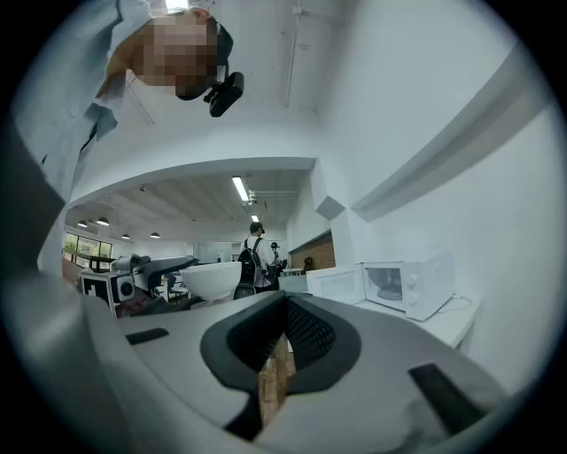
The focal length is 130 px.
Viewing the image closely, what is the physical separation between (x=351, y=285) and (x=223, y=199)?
431.2 centimetres

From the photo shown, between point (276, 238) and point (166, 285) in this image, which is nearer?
point (166, 285)

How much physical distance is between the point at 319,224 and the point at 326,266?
0.696 m

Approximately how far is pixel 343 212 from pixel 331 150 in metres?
0.701

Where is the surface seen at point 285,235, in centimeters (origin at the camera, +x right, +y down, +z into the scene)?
(2.8, 50.4, 575.8)

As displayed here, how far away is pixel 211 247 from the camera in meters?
5.056

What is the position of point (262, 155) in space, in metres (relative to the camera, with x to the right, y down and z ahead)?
(-0.237, -0.720, 1.320)

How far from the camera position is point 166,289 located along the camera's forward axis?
1.841 metres

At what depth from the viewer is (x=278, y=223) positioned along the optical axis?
5862 mm

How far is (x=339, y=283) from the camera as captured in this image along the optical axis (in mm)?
735

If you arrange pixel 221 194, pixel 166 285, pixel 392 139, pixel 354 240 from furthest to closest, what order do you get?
pixel 221 194 > pixel 166 285 > pixel 354 240 > pixel 392 139

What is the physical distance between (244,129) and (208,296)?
182.6 cm

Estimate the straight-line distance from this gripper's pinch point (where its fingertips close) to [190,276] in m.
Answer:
0.133

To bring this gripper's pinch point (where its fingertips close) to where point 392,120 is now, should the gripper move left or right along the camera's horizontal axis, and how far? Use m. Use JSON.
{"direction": "right", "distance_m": 0.602}

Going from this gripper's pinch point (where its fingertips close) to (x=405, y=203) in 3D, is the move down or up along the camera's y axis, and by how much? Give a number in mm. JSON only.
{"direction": "up", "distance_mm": 182}

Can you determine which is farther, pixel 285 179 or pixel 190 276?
pixel 285 179

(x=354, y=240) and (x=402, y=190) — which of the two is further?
(x=354, y=240)

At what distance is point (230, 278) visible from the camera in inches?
7.02

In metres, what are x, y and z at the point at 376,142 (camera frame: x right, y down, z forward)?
(0.590, -0.523, 0.685)

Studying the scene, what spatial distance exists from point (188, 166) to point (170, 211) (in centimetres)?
457.3

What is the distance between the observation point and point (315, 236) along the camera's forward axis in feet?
7.145

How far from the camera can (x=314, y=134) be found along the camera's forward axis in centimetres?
145.8

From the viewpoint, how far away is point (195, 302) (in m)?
0.168

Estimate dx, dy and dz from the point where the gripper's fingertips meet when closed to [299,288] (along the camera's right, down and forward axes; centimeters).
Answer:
(18.0, 70.6, 136.8)

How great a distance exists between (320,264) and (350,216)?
148.0cm

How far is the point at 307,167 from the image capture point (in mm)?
1502

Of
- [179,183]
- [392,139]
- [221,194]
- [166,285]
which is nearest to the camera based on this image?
[392,139]
